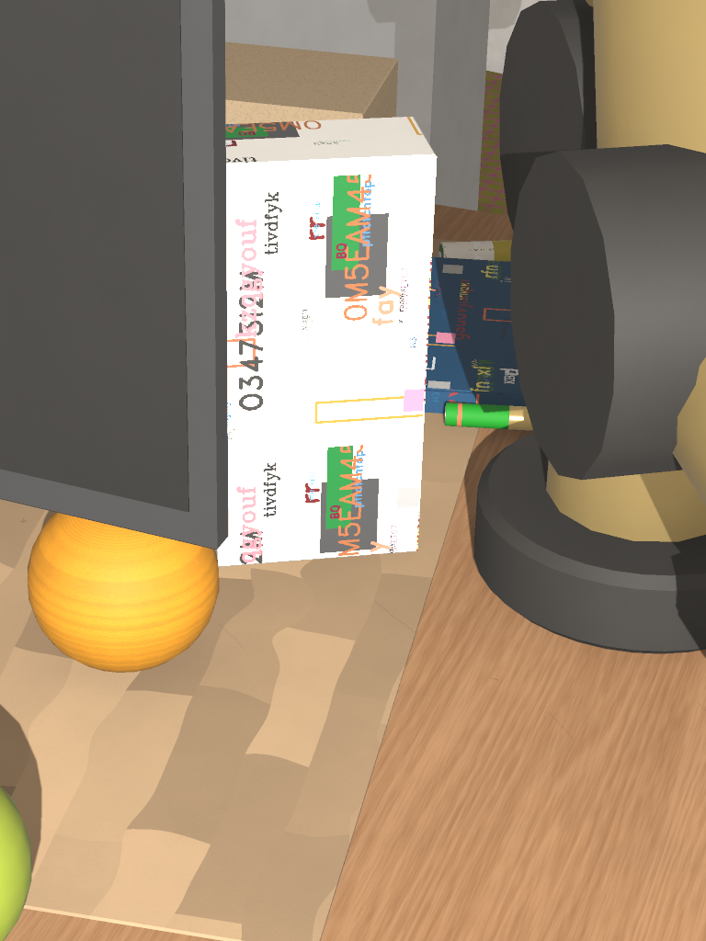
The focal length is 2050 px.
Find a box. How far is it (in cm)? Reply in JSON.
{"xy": [326, 336], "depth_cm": 76.7}
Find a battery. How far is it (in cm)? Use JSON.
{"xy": [487, 416], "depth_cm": 90.7}
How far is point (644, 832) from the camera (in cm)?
68.1
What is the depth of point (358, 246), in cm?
75.1
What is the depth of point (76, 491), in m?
0.622
